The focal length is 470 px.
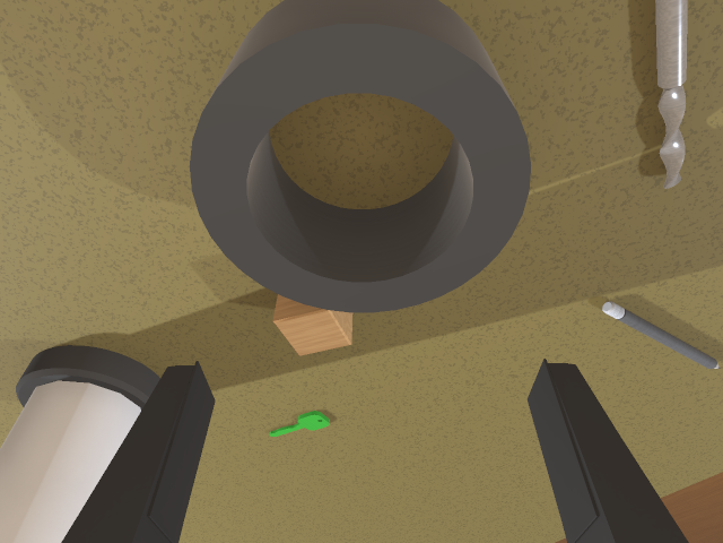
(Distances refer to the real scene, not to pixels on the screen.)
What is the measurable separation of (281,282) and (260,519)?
421 millimetres

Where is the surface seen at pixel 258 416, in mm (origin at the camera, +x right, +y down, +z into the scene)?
(-78, 109, 354)

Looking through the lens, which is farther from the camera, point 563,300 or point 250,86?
point 563,300

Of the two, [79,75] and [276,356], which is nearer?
[79,75]

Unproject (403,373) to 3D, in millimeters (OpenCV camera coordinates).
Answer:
(28, 68, 313)

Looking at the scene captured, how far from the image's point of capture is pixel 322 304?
7.68 inches

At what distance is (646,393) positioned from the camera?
32.6 cm

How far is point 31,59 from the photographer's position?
17.4 centimetres

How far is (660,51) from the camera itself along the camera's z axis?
0.17 meters

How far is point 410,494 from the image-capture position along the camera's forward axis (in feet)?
1.49

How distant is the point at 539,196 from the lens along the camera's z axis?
214 millimetres

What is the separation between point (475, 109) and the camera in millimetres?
136

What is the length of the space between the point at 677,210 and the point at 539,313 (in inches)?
3.38

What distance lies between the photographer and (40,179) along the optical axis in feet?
0.69

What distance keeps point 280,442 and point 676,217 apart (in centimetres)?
31.5

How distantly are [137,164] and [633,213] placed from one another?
22.6 cm

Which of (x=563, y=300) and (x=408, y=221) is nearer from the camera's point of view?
(x=408, y=221)

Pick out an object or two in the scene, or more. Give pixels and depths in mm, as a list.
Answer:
- pen (659,335): 271 mm
- block (312,326): 233 mm
- key (306,422): 353 mm
